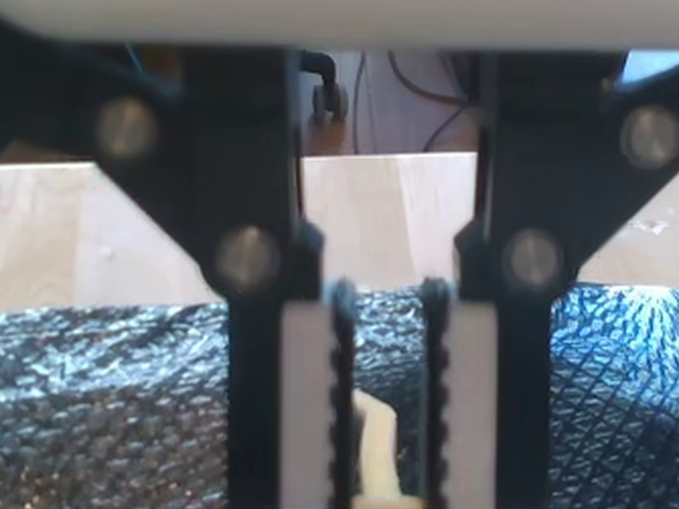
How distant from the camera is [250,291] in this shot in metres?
0.142

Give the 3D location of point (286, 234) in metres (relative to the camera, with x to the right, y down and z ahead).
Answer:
(-0.006, -0.002, 0.139)

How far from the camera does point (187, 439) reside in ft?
1.528

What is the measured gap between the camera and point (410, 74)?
200.0 centimetres

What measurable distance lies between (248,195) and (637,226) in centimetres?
56.5

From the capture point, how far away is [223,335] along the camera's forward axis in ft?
1.653

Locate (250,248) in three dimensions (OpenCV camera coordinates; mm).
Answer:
(-10, -1, 140)

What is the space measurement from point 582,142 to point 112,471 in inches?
13.82

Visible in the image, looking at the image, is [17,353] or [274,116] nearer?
[274,116]

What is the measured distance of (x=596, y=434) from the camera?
1.553 feet

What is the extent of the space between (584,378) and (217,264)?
1.220 feet

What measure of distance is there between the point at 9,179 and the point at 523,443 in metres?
0.578

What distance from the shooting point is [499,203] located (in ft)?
0.453

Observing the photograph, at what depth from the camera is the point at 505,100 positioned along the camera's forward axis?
134mm

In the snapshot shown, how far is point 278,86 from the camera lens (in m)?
0.134

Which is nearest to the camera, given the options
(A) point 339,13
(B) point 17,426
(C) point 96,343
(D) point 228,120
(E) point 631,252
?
(A) point 339,13

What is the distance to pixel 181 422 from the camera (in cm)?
47.0

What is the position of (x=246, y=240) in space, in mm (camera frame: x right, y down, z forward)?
(-10, -2, 140)

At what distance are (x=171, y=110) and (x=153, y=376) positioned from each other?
35.9 cm

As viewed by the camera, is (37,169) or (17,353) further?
(37,169)

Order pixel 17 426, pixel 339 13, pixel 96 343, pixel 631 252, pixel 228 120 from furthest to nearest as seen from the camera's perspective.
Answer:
pixel 631 252
pixel 96 343
pixel 17 426
pixel 228 120
pixel 339 13

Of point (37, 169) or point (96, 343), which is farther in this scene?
point (37, 169)

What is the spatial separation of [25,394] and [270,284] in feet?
1.171
